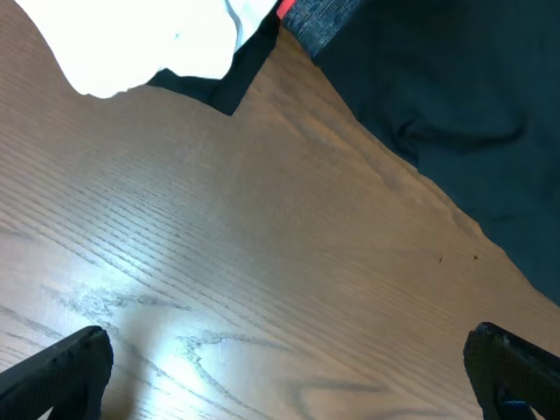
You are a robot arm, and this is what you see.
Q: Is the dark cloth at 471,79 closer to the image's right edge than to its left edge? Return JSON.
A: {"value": "yes"}
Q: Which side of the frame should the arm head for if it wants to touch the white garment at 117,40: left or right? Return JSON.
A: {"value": "left"}
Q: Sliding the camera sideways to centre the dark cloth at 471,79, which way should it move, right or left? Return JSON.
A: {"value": "right"}
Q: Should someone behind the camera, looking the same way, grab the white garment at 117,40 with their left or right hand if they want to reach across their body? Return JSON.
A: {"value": "right"}
